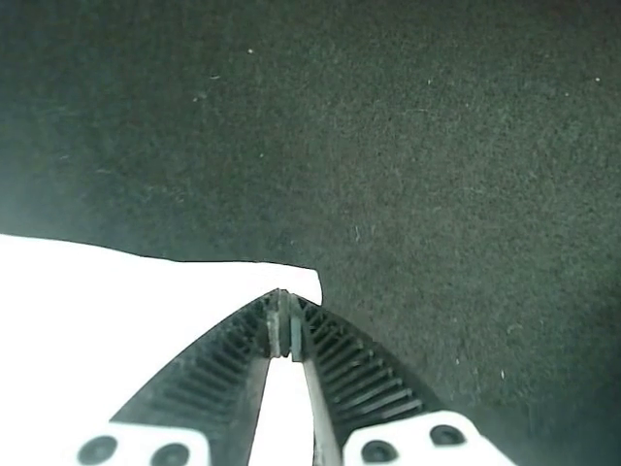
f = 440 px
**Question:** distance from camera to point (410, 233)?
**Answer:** About 0.157 metres

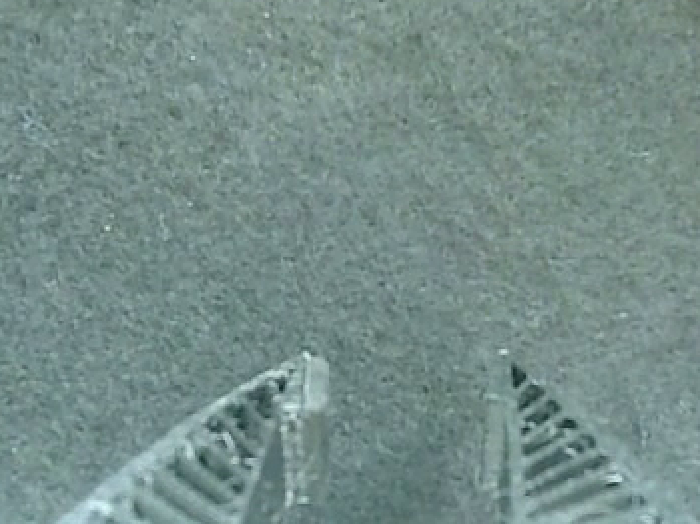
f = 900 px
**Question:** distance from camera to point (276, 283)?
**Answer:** About 0.149 metres

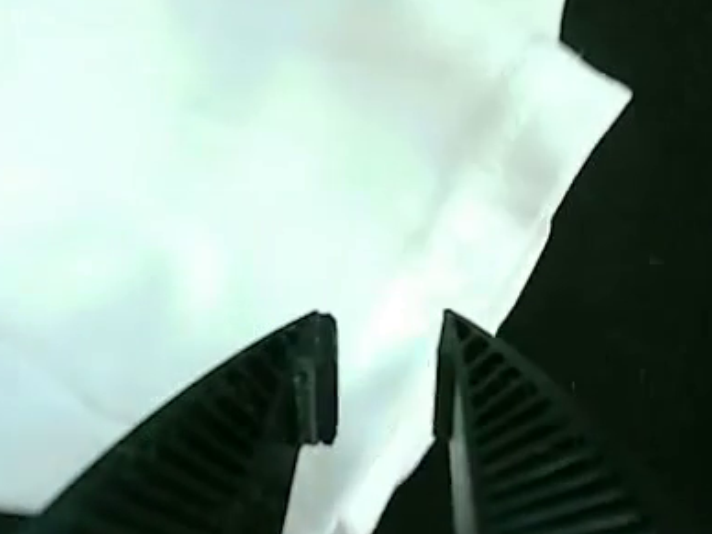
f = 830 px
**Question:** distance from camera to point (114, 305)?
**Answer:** About 0.198 metres

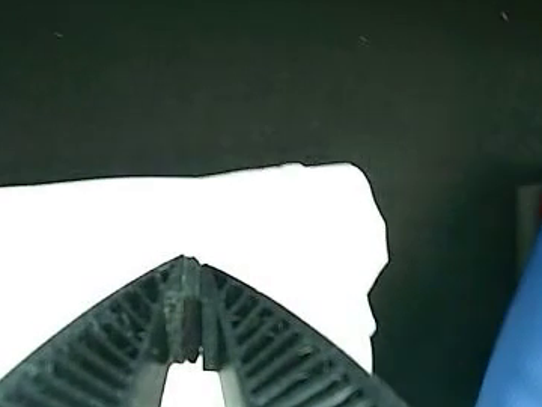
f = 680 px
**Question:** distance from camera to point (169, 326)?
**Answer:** About 0.120 metres

